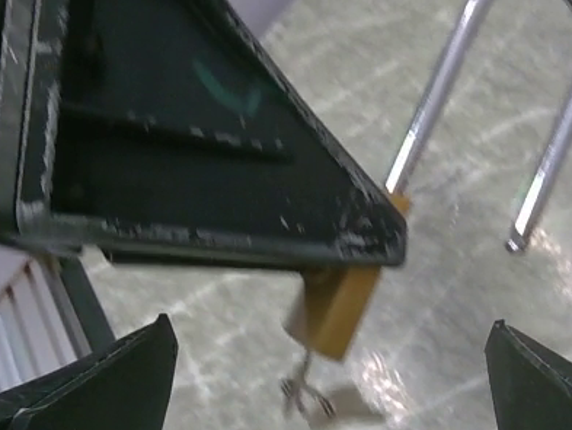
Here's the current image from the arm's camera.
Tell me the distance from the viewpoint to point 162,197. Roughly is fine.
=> Somewhere near 124 mm.
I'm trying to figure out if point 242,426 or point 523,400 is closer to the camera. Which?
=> Going with point 523,400.
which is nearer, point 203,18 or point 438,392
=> Should be point 203,18.
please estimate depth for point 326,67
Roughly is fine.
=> Around 452 mm.
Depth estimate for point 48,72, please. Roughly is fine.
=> Its depth is about 109 mm.
